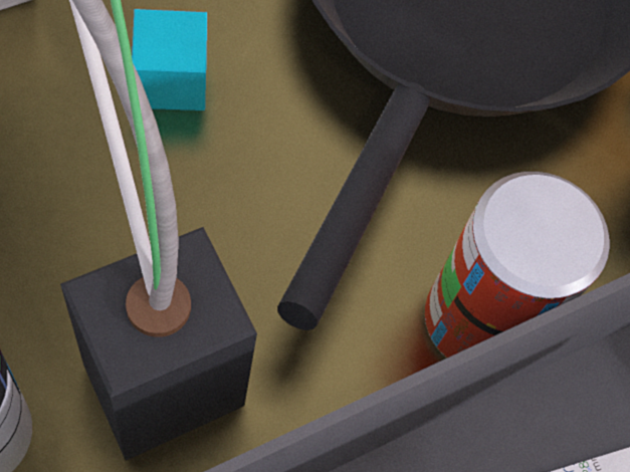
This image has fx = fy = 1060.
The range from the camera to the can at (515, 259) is 48.7 cm.
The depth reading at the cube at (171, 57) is 60.7 cm.
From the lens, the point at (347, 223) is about 54.9 cm away.
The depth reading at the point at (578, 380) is 59.3 cm.
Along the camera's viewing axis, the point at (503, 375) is 54.9 cm out.
